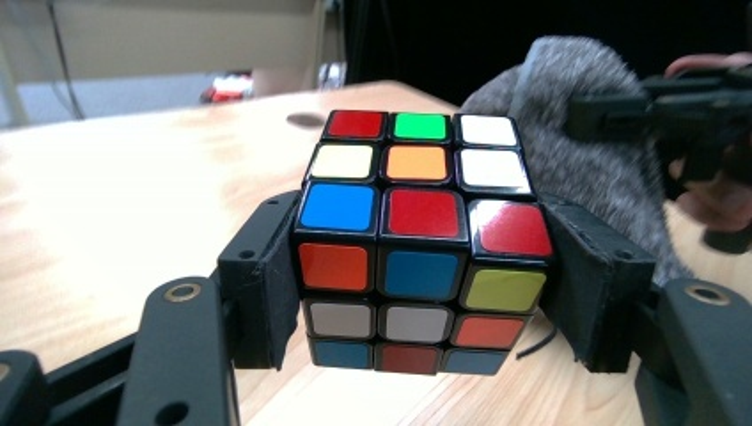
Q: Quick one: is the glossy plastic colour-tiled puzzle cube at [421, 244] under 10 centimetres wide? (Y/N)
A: Y
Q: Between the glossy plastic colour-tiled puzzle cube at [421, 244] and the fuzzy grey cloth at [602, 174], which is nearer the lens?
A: Between the fuzzy grey cloth at [602, 174] and the glossy plastic colour-tiled puzzle cube at [421, 244], the one more in the foreground is the glossy plastic colour-tiled puzzle cube.
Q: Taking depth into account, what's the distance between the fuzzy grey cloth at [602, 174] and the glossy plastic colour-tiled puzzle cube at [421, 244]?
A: The straight-line distance between the fuzzy grey cloth at [602, 174] and the glossy plastic colour-tiled puzzle cube at [421, 244] is 18.7 centimetres.
